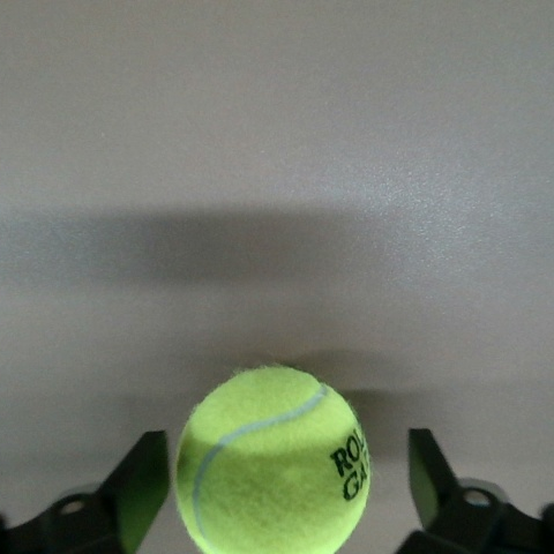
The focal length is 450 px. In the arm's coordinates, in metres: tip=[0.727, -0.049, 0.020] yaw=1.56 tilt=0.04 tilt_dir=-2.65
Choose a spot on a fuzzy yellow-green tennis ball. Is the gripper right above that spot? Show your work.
Fuzzy yellow-green tennis ball: at (274, 459)
Spot straight below the gripper: (288, 441)
Offset right in the image ≈ -0.002 m
Offset up in the image ≈ 0.007 m, after correcting for the viewing angle (in raw pixels, the point is below the landing spot)
Image right, in the arm's axes = (cos(yaw), sin(yaw)) = (cos(1.56), sin(1.56)) = (0.011, 1.000)
Image up, in the arm's axes = (-sin(yaw), cos(yaw)) = (-1.000, 0.011)
Move = offset right × image right + offset up × image up = -0.002 × (0.011, 1.000) + 0.007 × (-1.000, 0.011) = (-0.007, -0.002) m
Target = tip + move = (0.727, -0.049) + (-0.007, -0.002) = (0.720, -0.051) m
Length of the move = √((-0.007)² + (-0.002)²) = 0.007 m
Lined up (within 0.02 m)? 0.007 < 0.02, so yes
